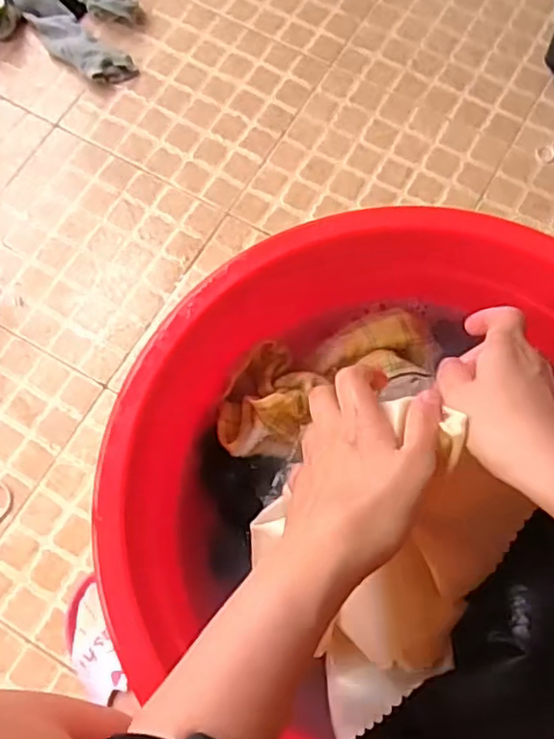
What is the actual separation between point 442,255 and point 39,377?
61.1cm

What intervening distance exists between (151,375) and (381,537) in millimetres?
189

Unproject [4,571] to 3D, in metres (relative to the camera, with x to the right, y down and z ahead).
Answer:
(-0.334, 0.248, 0.801)

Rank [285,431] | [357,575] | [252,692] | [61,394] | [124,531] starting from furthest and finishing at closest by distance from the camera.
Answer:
[61,394]
[285,431]
[124,531]
[357,575]
[252,692]

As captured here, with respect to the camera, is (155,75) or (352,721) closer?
(352,721)

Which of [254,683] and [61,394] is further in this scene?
[61,394]

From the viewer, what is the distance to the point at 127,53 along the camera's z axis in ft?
3.38

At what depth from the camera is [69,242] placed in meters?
0.95

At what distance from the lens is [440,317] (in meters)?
0.51

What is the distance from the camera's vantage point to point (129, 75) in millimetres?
1026

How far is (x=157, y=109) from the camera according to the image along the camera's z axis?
1010 millimetres

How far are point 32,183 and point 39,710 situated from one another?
0.81 m

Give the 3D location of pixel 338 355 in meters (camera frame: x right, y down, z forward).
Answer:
(0.047, -0.010, 0.502)

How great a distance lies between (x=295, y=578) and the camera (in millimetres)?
305

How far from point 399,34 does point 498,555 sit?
0.89 meters

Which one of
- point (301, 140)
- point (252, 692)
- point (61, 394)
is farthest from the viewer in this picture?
point (301, 140)

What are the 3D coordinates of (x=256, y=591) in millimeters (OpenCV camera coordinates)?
(-10, 105, 306)

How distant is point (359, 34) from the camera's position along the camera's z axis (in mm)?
1044

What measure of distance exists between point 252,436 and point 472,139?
0.69m

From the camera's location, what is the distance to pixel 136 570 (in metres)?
0.40

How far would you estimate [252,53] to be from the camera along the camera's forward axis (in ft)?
3.41

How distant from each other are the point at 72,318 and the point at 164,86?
0.39 metres

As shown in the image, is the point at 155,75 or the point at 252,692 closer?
the point at 252,692
